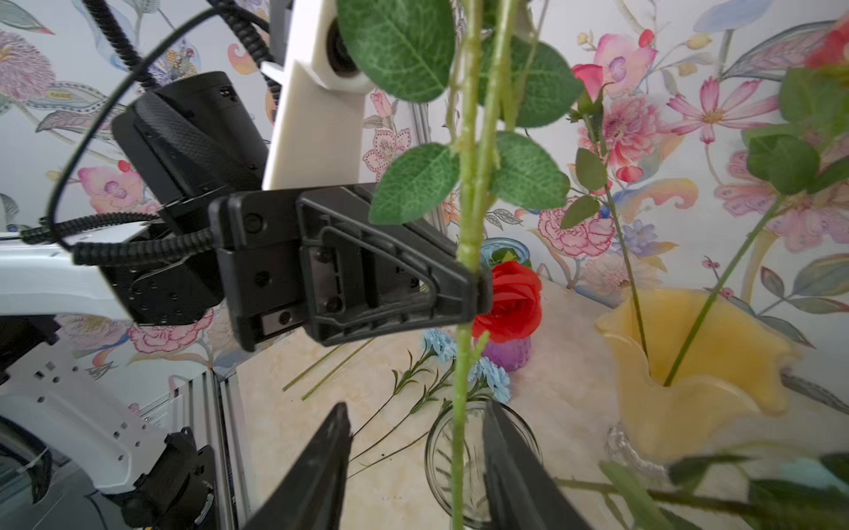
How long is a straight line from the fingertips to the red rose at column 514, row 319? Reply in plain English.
It measures 8.1 in.
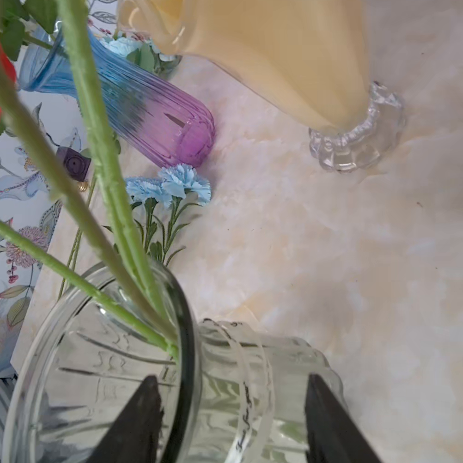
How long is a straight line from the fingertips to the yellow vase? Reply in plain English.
It measures 6.2 in.
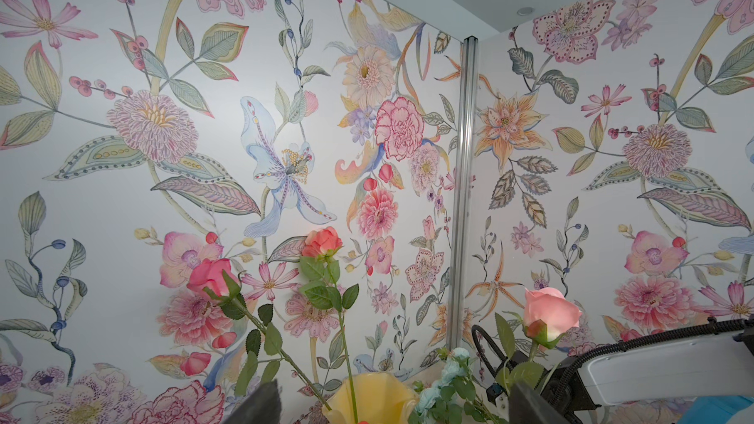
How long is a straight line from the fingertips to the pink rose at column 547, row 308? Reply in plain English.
It measures 10.5 in.
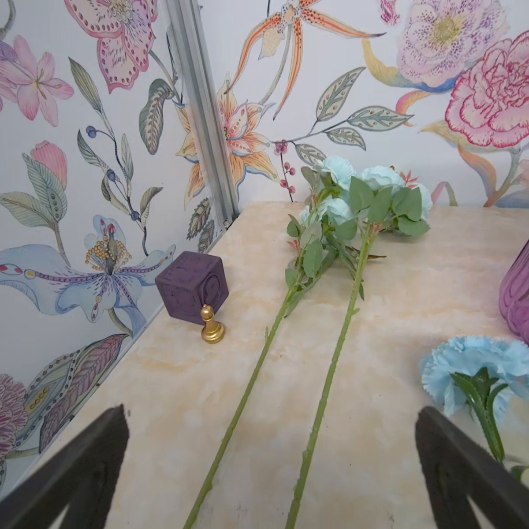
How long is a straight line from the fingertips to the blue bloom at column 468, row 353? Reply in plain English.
It measures 6.9 in.
